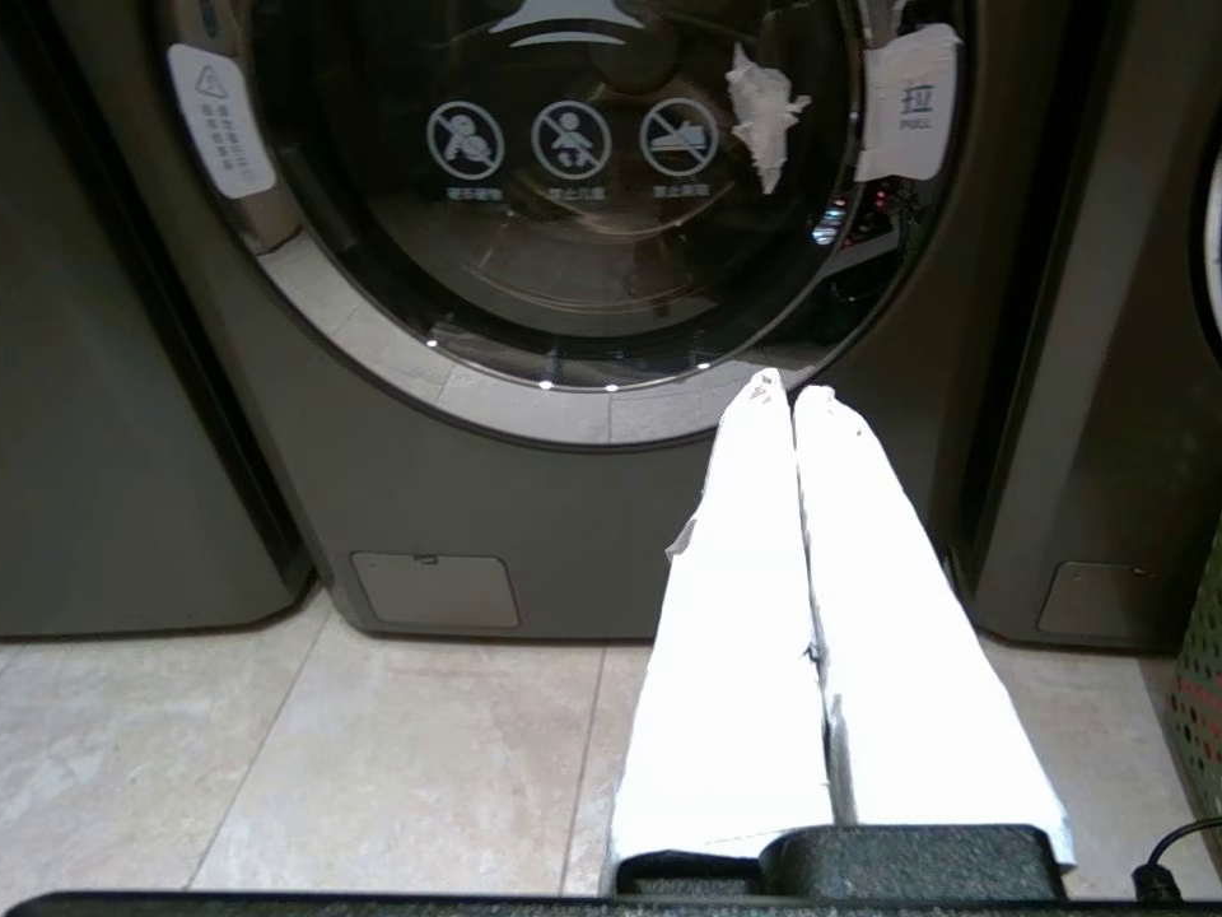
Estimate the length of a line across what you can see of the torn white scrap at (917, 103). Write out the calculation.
Real size ≈ 5.9 cm
Edge pixels: (868, 99), (953, 106)
Size in the image = √((953 − 868)² + (106 − 99)²) = 85 px
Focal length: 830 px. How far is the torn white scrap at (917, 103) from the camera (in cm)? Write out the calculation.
Depth = focal length × real size / size in the image = 830 × 5.9 / 85 = 57.6 cm
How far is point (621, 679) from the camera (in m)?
0.896
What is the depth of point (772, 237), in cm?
62.6
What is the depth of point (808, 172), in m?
0.595
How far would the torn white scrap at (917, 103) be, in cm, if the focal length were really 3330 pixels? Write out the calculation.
Depth = focal length × real size / size in the image = 3330 × 5.9 / 85 = 231.1 cm
